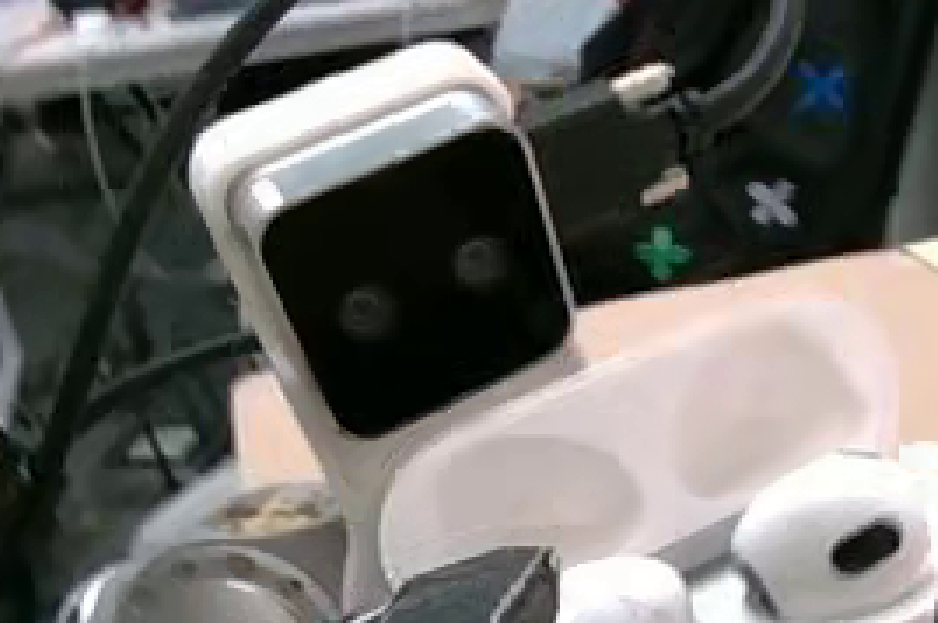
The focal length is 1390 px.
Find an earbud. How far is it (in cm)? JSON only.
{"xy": [834, 540], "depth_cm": 16.4}
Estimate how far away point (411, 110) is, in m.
0.187
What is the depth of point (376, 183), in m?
0.184
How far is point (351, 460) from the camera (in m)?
0.203
